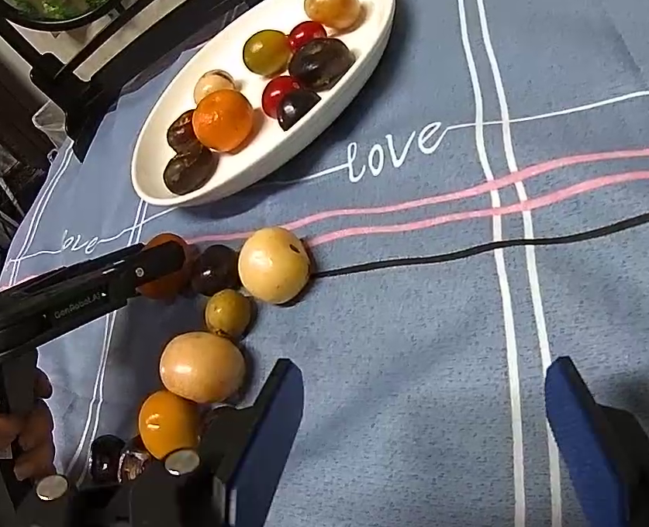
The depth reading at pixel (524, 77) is 22.3 cm.
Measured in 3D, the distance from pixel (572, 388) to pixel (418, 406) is 9.6 cm.
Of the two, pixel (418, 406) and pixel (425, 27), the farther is pixel (425, 27).
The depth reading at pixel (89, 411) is 32.7 cm.
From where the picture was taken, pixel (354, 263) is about 23.6 cm away.
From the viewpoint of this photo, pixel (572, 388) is 9.3 cm away.
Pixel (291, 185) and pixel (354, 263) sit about 8.7 cm from each other.
